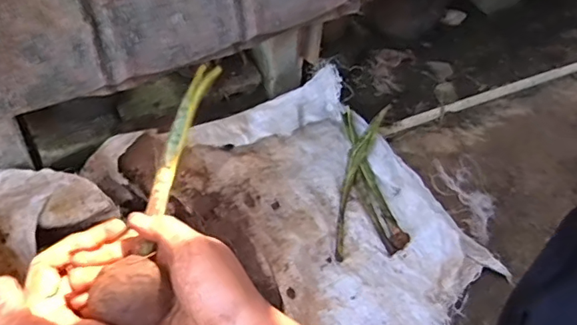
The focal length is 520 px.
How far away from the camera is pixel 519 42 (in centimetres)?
121.3

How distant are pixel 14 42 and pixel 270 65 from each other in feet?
1.533

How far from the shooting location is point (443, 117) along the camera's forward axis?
106.2cm

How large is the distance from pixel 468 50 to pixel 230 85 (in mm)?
585

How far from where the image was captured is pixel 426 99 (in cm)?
108.5

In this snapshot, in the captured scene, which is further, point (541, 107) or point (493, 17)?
point (493, 17)

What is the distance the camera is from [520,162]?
1.012m

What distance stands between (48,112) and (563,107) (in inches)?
40.44

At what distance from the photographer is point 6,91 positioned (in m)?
0.642

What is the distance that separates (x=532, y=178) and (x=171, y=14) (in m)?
0.733

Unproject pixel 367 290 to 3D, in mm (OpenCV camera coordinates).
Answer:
(126, 204, 823)

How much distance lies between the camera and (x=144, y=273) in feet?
1.182

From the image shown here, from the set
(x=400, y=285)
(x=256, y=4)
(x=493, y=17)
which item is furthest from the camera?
(x=493, y=17)

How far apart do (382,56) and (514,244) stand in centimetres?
48.3

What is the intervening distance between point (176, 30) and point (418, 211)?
50.3 cm

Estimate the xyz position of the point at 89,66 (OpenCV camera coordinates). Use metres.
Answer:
(-0.256, -0.124, 0.664)

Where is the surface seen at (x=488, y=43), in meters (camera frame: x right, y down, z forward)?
(0.469, -0.279, 1.211)

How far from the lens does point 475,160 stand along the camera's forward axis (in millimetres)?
1005

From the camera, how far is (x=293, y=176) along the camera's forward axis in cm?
94.6

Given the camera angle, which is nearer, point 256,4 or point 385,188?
point 256,4

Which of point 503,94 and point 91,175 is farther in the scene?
point 503,94

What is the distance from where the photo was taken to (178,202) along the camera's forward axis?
34.54 inches

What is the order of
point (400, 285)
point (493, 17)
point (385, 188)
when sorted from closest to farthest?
point (400, 285) → point (385, 188) → point (493, 17)
